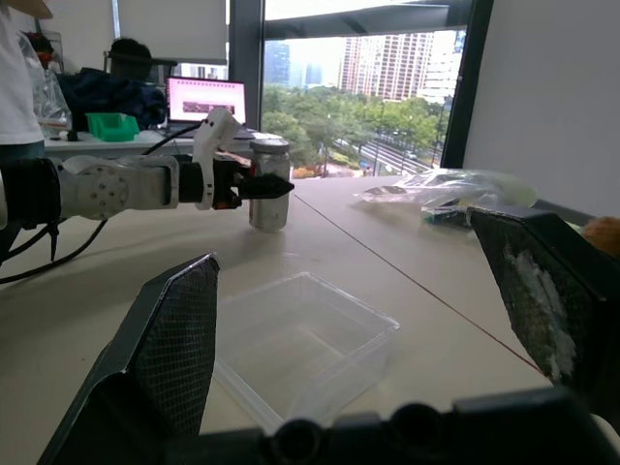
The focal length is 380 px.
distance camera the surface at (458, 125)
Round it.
93 centimetres

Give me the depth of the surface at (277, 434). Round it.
5 centimetres

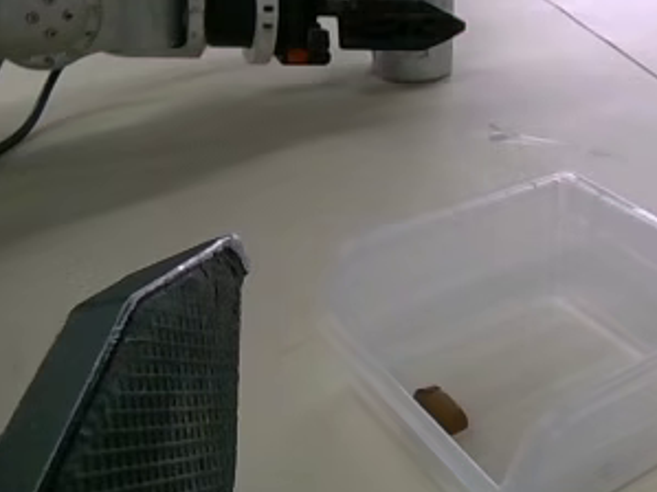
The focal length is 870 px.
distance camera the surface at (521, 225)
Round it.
32 centimetres

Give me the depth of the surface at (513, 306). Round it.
33 centimetres

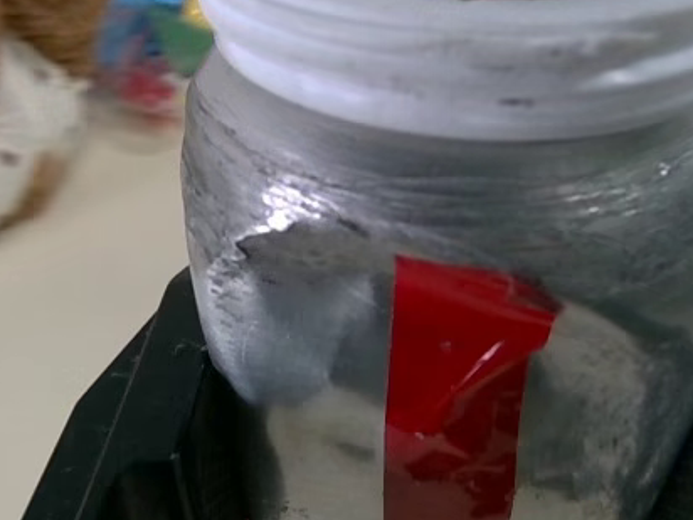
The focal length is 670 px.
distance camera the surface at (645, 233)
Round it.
5 centimetres

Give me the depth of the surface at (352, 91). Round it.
5 centimetres

